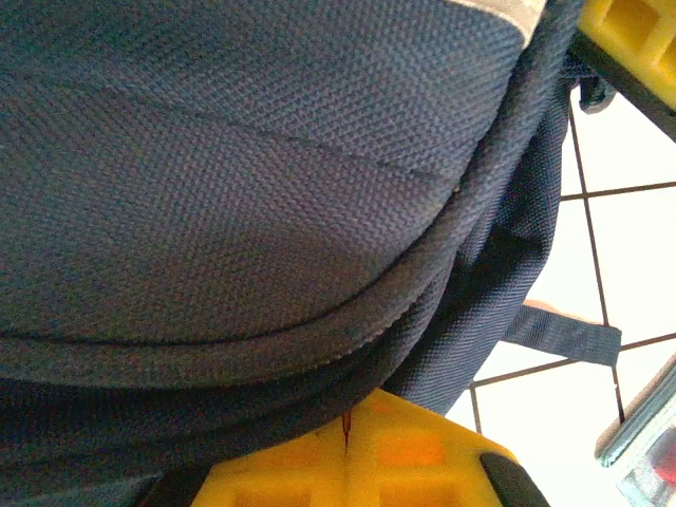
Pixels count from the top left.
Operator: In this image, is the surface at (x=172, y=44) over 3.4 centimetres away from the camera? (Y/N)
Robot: Y
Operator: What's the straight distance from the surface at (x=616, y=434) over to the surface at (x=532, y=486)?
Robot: 26.0 centimetres
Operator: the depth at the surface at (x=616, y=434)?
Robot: 25.6 centimetres
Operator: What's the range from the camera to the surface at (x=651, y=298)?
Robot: 27.3 centimetres
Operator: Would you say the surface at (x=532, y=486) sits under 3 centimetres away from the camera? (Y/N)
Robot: N
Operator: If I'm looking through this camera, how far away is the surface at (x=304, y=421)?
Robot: 6.2 centimetres
